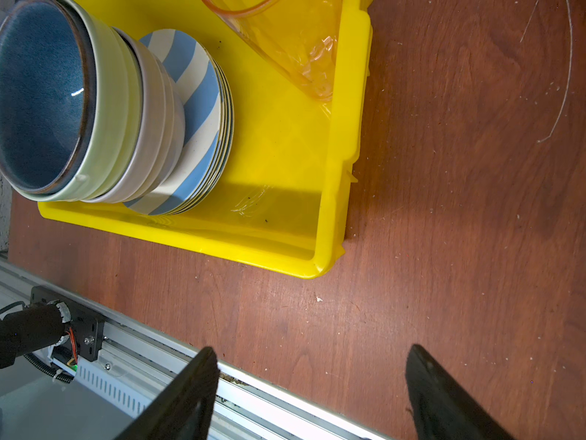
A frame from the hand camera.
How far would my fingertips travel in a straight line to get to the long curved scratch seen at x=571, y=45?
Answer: Around 29.1 cm
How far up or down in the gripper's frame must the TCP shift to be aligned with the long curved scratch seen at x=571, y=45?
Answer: Up by 11.2 cm
